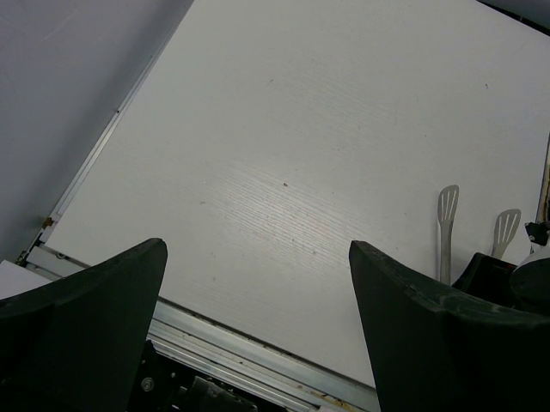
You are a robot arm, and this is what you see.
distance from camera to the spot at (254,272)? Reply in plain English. 45.3 cm, roughly.
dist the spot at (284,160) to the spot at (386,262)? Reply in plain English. roughly 39.2 cm
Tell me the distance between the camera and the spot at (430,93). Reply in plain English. Roughly 55.9 cm from the viewpoint.
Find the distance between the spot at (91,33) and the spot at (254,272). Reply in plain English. I get 36.0 cm.
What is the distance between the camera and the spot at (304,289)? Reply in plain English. Close to 45.7 cm.
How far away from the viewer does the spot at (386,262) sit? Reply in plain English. The camera is 11.5 cm from the spot at (386,262).
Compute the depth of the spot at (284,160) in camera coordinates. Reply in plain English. Estimated at 49.6 cm.
